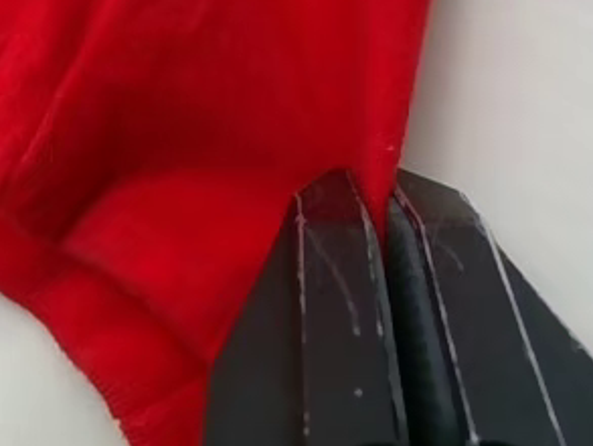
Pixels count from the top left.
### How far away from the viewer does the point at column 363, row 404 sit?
6.2 centimeters

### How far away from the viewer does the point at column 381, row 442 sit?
5.9 centimeters

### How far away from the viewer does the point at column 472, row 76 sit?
9.8 centimeters

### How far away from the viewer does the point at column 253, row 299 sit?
7.0 centimeters

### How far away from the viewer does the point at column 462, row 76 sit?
9.8 centimeters

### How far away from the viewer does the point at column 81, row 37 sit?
10.5 centimeters

